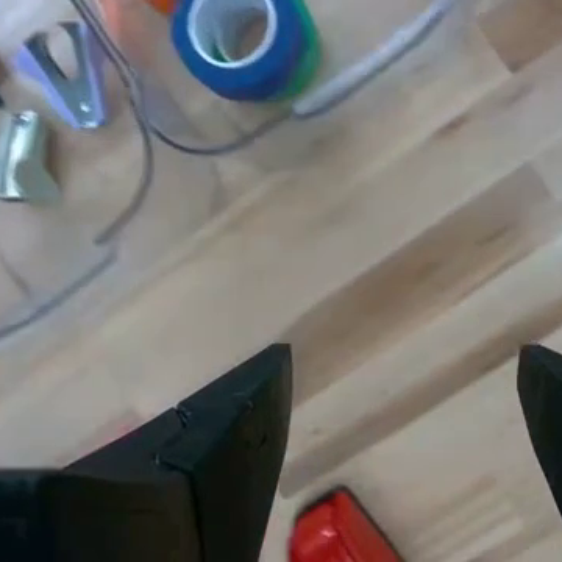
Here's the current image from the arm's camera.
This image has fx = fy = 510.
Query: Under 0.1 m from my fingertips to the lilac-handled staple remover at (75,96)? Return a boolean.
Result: false
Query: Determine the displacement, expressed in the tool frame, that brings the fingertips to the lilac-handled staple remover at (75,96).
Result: left by 0.182 m, then up by 0.060 m, then forward by 0.226 m
